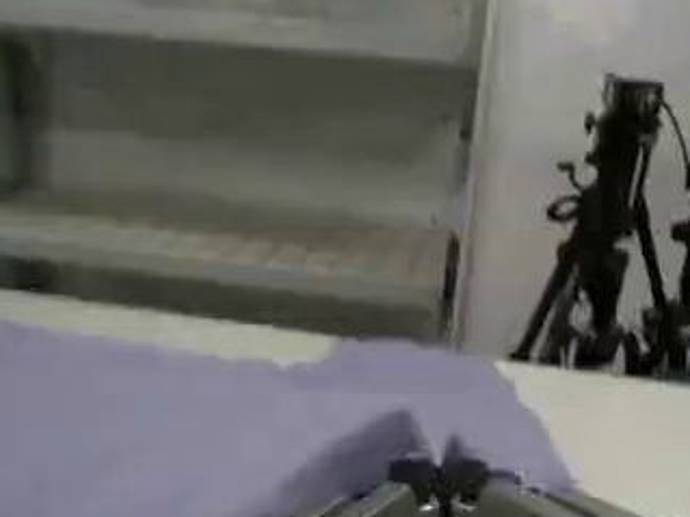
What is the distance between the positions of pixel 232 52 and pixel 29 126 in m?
0.468

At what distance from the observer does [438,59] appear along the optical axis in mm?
1042

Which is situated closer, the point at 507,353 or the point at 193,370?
the point at 193,370

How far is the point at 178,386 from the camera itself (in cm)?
62.5

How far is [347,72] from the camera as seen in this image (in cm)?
142.2

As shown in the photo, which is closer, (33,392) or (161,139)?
(33,392)

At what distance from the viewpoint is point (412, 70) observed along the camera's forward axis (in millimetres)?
1390

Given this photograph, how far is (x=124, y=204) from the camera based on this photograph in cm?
149.5

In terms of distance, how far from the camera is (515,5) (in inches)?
55.15

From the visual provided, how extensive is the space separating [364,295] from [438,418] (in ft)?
1.801

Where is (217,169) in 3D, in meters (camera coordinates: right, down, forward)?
(-0.258, -0.179, 1.537)

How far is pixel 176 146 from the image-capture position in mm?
1543

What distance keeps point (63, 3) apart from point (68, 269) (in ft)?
2.140

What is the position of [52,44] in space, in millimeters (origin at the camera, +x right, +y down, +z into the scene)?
(-582, -426, 1547)

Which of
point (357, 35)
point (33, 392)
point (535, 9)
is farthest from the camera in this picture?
point (535, 9)

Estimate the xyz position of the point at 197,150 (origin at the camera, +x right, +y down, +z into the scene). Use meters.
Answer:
(-0.297, -0.218, 1.535)

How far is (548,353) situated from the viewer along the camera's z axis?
1166 millimetres

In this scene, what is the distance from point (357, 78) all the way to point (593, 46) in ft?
1.573

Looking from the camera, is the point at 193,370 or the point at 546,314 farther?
the point at 546,314

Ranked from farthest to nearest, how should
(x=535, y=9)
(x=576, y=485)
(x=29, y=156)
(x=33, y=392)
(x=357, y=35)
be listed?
(x=29, y=156), (x=535, y=9), (x=357, y=35), (x=33, y=392), (x=576, y=485)

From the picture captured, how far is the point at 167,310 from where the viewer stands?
5.259 ft

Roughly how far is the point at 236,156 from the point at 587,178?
70.9 cm

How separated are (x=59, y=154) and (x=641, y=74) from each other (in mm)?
1232
